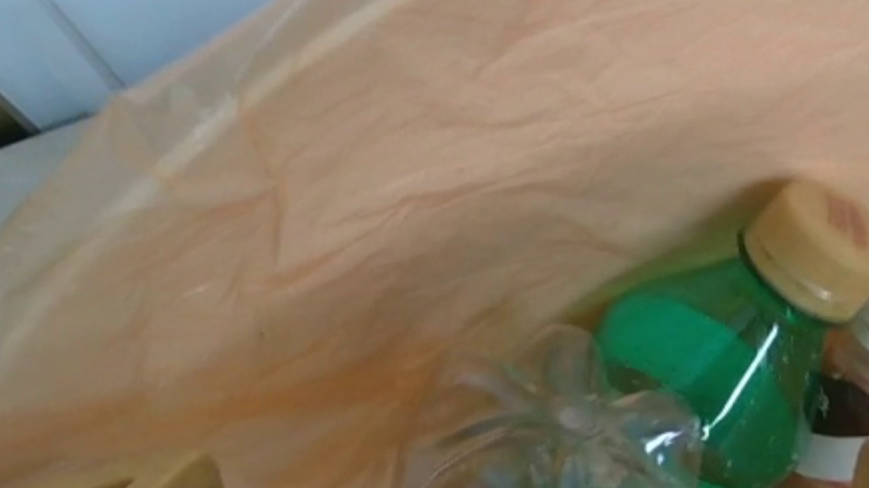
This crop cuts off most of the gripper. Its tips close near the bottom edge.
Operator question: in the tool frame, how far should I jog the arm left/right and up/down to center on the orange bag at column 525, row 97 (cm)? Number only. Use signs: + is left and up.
(0.1, 2.7)
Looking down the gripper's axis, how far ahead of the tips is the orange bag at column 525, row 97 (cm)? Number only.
5.9
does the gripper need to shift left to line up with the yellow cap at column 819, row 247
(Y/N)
N.
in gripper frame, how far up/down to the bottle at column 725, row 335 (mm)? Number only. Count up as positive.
-36
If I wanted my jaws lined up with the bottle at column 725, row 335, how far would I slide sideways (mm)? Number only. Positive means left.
-45
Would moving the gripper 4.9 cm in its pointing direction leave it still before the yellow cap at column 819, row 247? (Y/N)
Y.
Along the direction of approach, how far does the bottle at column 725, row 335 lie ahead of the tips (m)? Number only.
0.077
